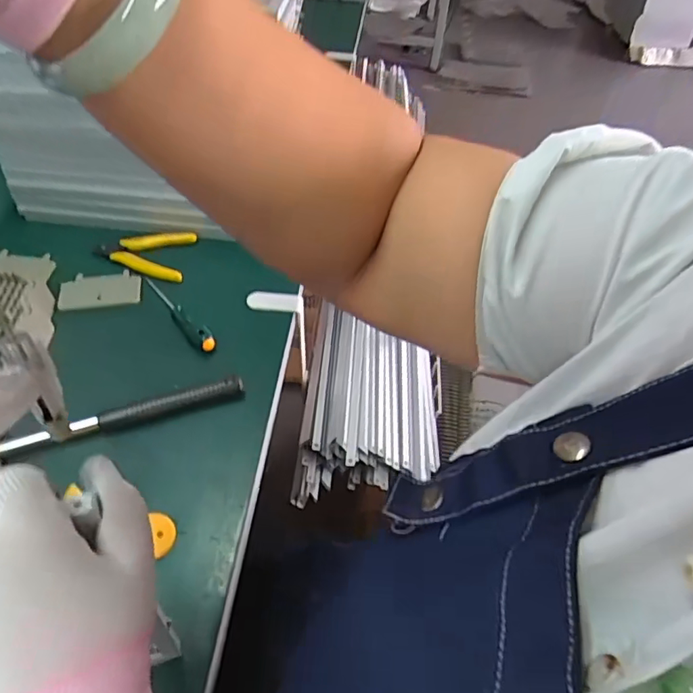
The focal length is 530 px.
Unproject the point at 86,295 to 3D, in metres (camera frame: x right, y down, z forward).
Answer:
(-0.287, -0.057, 0.586)

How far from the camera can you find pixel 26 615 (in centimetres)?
20.2

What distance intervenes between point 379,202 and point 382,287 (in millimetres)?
49

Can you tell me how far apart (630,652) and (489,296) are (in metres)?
0.142

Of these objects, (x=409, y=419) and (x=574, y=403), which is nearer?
(x=574, y=403)

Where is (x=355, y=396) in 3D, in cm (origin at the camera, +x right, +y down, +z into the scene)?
(1.1, 5.9, 62.4)

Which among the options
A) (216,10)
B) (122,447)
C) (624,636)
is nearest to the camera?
(624,636)

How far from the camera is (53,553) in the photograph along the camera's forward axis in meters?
0.217

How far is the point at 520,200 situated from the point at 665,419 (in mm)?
105

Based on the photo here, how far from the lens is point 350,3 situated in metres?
1.329

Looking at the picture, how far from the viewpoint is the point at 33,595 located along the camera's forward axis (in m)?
0.206

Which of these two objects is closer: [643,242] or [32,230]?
[643,242]

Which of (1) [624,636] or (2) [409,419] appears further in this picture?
(2) [409,419]

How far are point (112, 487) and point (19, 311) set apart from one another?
1.143ft

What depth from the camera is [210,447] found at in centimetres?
51.1

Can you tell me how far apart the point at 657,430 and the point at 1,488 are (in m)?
0.262

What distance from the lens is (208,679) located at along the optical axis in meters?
0.398

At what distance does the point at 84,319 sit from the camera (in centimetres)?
56.7

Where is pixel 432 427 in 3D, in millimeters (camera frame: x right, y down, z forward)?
(106, 99, 648)

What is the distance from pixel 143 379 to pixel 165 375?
0.022 m

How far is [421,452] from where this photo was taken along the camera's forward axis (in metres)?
0.646

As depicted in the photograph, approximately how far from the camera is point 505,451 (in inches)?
9.40

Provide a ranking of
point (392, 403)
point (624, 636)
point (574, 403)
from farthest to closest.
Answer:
1. point (392, 403)
2. point (574, 403)
3. point (624, 636)
